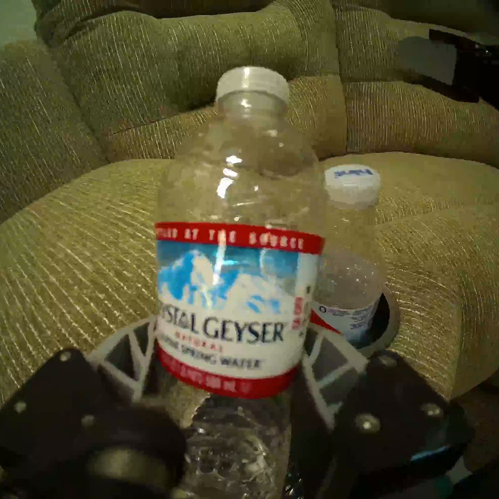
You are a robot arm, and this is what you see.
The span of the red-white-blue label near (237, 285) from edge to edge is five centimetres.
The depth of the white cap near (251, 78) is nine centimetres.
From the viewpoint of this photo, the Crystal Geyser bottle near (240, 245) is seven centimetres away.
